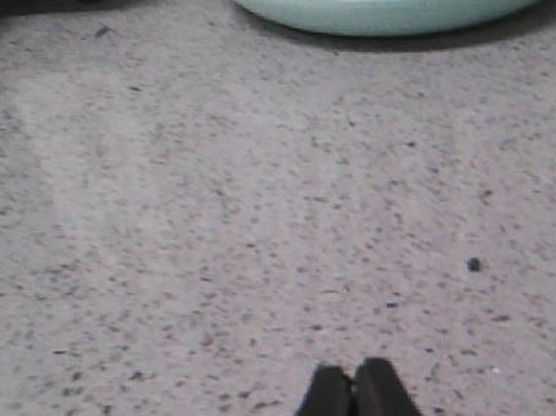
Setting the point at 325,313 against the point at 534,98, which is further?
the point at 534,98

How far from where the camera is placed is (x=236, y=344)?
188 millimetres

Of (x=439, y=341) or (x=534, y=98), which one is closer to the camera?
(x=439, y=341)

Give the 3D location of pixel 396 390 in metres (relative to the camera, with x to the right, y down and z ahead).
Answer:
(0.017, 0.026, 0.100)

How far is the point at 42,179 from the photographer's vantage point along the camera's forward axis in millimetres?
267

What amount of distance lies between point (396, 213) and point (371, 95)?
8.1cm

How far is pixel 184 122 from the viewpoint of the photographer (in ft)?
0.95

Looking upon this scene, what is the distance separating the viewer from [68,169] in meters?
0.27

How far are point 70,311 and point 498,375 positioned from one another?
11.7cm

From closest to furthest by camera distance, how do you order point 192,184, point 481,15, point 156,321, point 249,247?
point 156,321 < point 249,247 < point 192,184 < point 481,15

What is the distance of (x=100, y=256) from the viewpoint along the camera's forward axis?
8.91 inches

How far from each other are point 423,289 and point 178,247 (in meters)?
0.08

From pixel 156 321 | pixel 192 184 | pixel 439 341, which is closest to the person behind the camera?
pixel 439 341

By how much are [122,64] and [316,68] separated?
0.09 metres

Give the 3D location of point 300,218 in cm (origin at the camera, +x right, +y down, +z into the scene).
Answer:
(0.7, 0.3, 22.9)

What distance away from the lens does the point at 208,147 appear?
0.892 feet

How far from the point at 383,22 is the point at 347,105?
0.05 meters

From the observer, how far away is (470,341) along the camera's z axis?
0.18 m

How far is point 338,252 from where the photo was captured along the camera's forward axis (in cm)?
21.2

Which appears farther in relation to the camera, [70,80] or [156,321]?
[70,80]

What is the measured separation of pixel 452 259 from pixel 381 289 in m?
0.02

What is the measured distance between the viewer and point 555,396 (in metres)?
0.16

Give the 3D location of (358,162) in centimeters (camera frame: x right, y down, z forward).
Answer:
(2.8, -1.6, 25.1)
